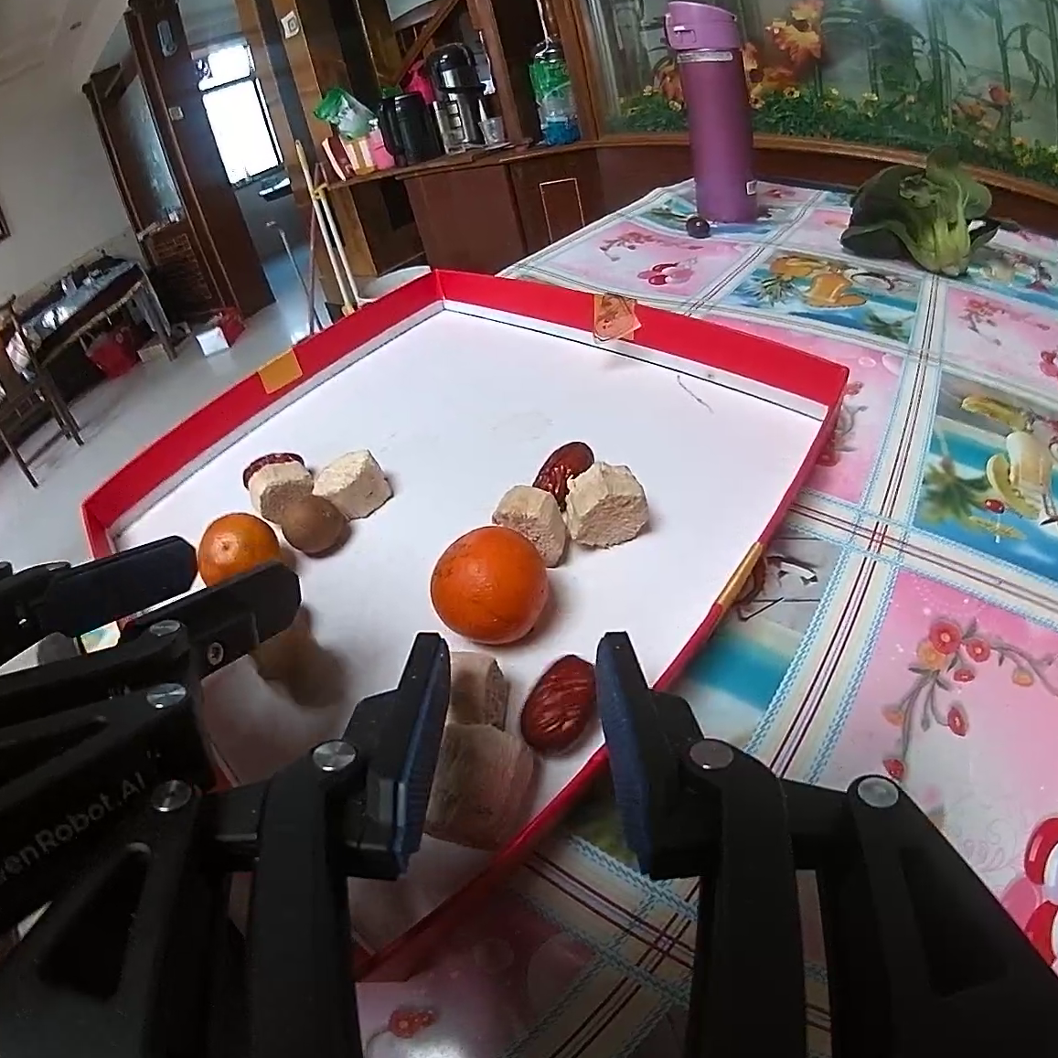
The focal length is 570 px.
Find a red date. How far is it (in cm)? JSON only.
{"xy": [556, 715], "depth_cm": 13.2}
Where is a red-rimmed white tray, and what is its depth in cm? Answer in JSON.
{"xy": [460, 377], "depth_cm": 28.9}
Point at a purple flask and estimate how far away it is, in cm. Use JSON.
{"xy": [703, 34], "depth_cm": 34.4}
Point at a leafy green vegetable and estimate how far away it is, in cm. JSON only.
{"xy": [927, 216], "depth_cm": 29.7}
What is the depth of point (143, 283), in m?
2.77
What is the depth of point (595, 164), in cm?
130.0
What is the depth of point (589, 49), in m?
1.10
